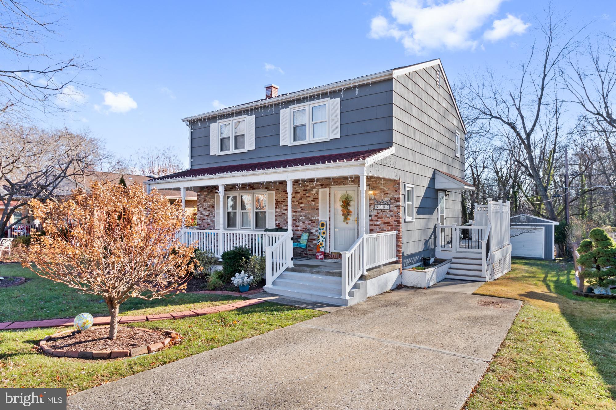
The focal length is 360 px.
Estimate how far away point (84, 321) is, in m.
5.402
